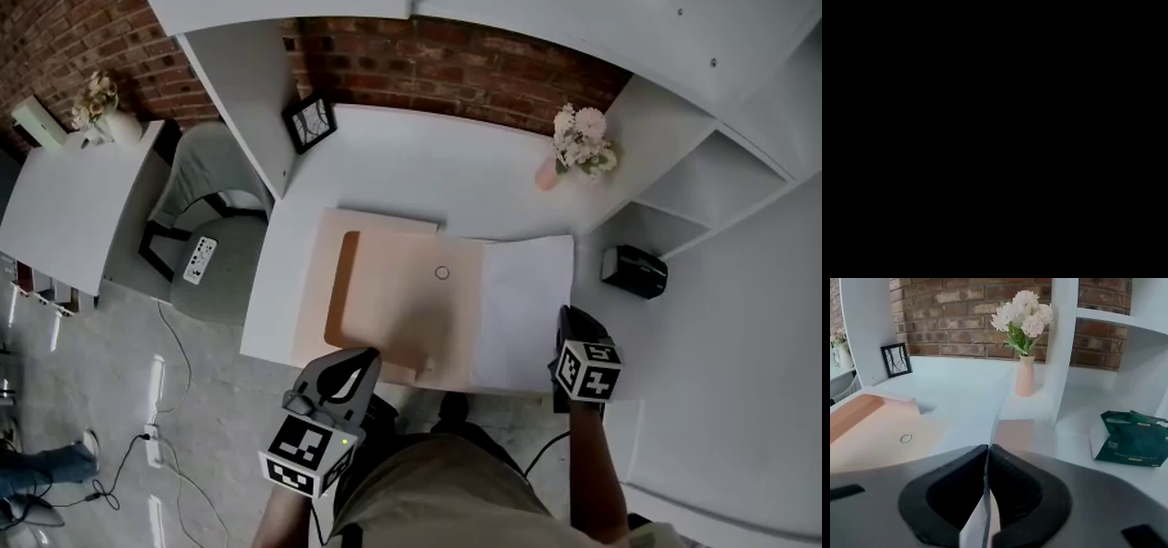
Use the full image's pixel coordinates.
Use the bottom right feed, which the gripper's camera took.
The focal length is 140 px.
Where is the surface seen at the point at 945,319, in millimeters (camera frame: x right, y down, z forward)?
(-232, -398, 498)

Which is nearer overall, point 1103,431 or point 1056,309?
point 1103,431

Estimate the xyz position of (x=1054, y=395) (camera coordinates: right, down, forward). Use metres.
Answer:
(0.118, -0.033, 0.288)

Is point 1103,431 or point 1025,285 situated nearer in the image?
point 1103,431

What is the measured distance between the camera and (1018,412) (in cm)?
39.1

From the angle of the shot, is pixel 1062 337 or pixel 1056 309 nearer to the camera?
pixel 1062 337

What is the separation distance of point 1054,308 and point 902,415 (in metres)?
0.508

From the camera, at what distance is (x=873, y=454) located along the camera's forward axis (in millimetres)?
248

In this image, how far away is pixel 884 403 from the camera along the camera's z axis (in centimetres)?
38.9

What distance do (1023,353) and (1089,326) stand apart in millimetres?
311

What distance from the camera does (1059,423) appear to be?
340 millimetres

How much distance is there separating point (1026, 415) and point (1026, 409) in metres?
0.025

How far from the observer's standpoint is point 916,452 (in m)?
0.270

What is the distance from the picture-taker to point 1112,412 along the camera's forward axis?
261 millimetres

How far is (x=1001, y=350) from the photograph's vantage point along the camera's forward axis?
543mm

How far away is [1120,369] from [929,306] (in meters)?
0.825

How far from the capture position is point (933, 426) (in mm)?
334

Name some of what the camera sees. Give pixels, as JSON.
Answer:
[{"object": "white sheet", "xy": [977, 540]}]
